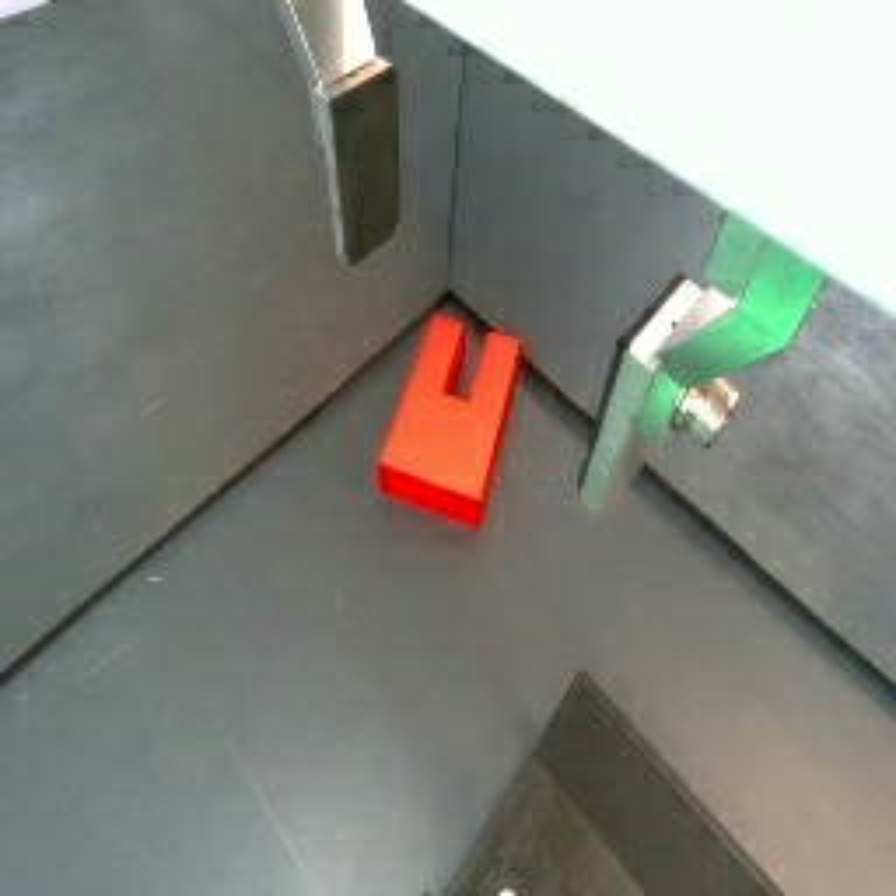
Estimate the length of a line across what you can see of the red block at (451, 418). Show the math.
Physical size ~ 6.3 cm
Opposite edges: (401, 402), (501, 434)
Size in pixels = sqrt((501 - 401)**2 + (434 - 402)**2) = 105 px
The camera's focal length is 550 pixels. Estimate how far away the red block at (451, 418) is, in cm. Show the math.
Distance = focal length * physical size / size in pixels = 550 * 6.3 / 105 = 33.0 cm
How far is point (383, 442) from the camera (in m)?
0.35
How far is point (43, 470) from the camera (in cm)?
28.3
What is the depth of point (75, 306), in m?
0.29
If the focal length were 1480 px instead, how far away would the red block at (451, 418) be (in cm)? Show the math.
Distance = focal length * physical size / size in pixels = 1480 * 6.3 / 105 = 88.8 cm
